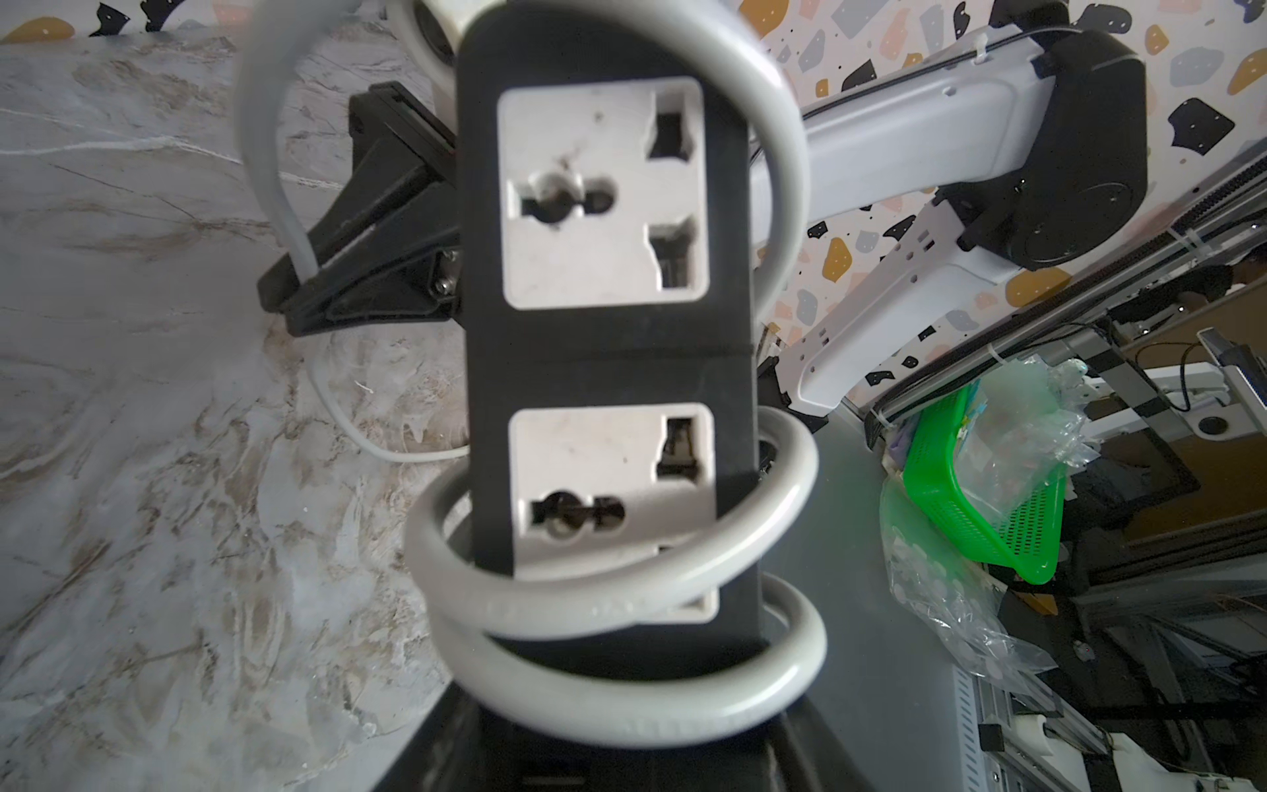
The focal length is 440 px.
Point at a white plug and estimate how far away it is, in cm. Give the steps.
Pixel: (600, 146)
Edge pixels: (502, 198), (705, 188)
Apparent span = sqrt((705 - 502)^2 + (198 - 188)^2) = 203 px
Real span: about 3.1 cm
Distance from the camera = focal length * real span / apparent span = 440 * 3.1 / 203 = 6.7 cm
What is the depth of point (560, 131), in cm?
6.7
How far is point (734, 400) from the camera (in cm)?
6.8
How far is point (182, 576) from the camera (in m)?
0.281
